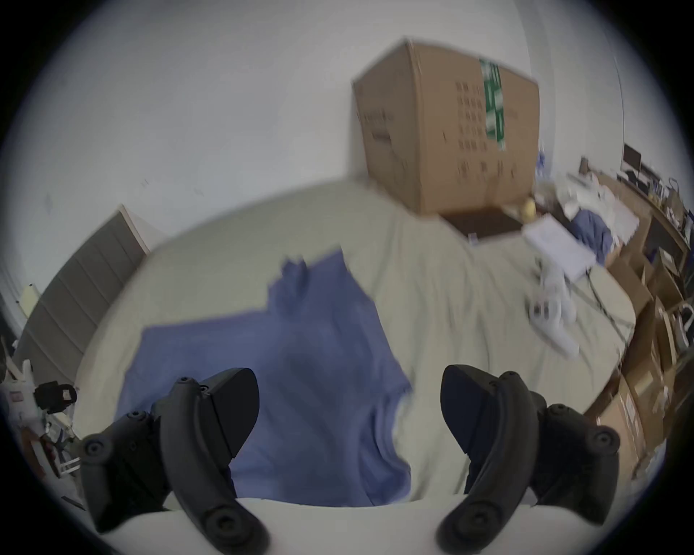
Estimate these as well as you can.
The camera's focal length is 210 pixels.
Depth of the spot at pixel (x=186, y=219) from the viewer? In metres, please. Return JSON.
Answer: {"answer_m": 0.948}
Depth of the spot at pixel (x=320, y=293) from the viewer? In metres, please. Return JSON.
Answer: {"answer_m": 0.386}
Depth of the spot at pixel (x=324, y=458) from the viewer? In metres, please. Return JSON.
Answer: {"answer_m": 0.189}
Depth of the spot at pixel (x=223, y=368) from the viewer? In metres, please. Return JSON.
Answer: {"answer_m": 0.297}
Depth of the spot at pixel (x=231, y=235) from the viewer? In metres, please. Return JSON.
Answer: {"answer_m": 0.690}
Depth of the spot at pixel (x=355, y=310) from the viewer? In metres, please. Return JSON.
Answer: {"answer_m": 0.350}
